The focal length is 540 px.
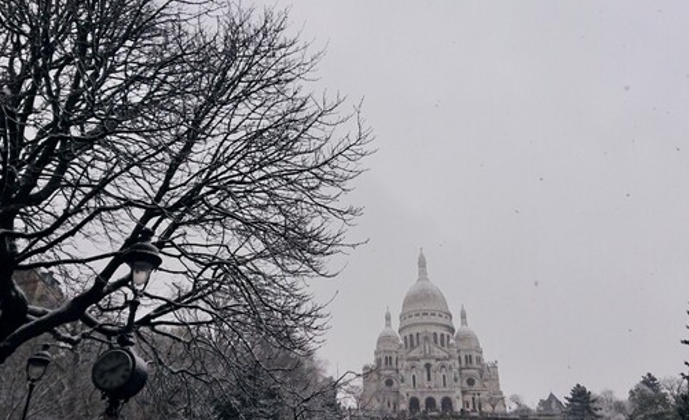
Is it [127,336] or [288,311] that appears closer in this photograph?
[127,336]

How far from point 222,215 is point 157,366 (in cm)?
273

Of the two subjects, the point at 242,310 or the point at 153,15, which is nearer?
the point at 153,15

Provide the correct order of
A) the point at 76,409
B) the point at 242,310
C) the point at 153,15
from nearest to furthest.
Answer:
the point at 153,15
the point at 242,310
the point at 76,409

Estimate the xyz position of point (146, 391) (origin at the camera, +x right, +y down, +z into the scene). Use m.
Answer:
(-3.56, 3.27, 9.71)

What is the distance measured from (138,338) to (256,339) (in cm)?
195

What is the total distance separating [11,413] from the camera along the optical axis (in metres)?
14.0

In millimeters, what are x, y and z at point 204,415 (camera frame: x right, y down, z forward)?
(-2880, 4203, 11074)

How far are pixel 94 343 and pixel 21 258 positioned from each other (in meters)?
5.45

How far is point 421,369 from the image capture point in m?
79.9

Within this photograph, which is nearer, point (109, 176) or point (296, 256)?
point (109, 176)

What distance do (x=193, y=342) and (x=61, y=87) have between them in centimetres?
403

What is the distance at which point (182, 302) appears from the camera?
722 centimetres

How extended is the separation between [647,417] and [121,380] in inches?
1674

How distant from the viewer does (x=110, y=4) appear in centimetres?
619

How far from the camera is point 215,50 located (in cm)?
713

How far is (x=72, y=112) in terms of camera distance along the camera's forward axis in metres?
5.95

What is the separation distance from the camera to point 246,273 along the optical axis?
26.8 ft

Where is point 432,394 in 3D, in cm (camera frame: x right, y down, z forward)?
(1256, 2638, 7760)

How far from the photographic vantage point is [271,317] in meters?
7.81

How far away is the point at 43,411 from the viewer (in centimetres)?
1534

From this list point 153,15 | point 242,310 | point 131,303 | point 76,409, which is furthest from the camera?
point 76,409

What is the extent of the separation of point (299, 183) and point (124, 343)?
10.7 ft
